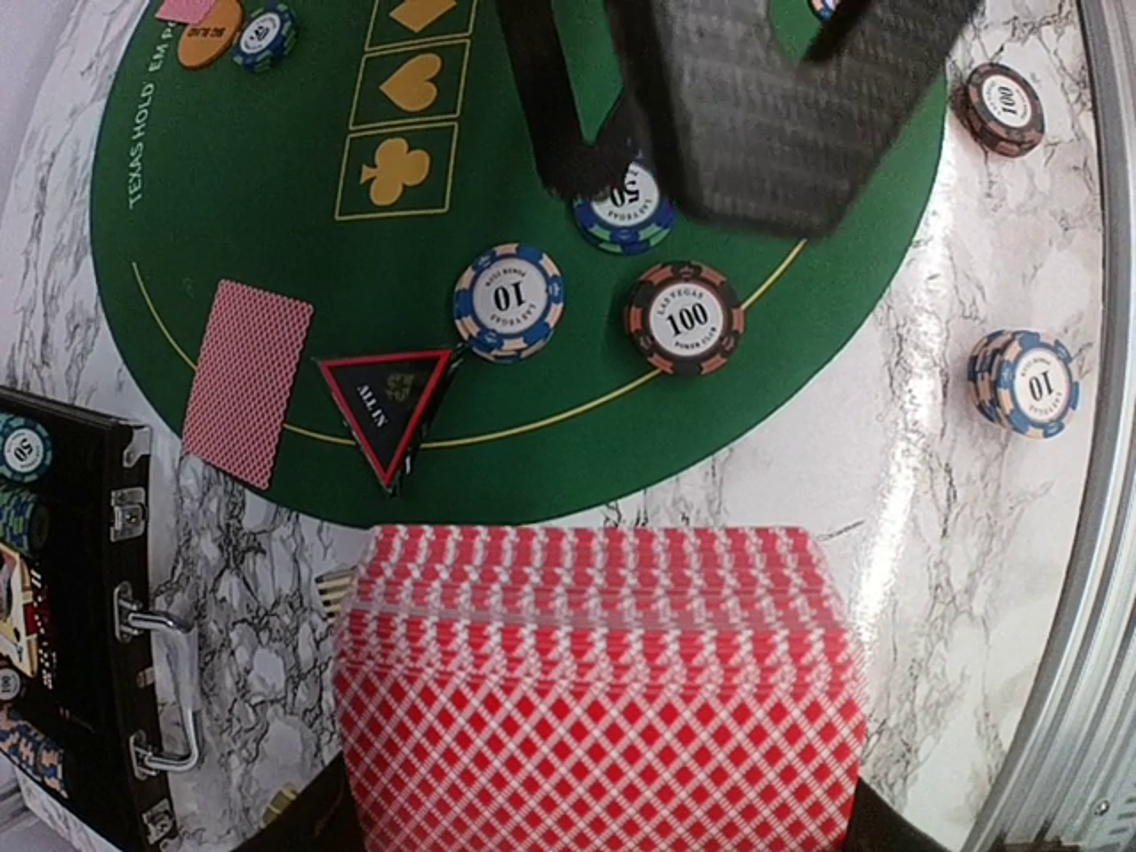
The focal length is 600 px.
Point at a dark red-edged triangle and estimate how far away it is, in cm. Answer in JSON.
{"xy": [384, 402], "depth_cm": 23.0}
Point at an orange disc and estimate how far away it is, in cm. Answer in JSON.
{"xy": [212, 31], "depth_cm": 24.8}
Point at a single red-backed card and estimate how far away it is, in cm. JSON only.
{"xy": [247, 380], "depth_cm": 25.1}
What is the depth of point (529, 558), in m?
0.07
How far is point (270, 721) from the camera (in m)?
0.26
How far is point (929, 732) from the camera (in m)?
0.21
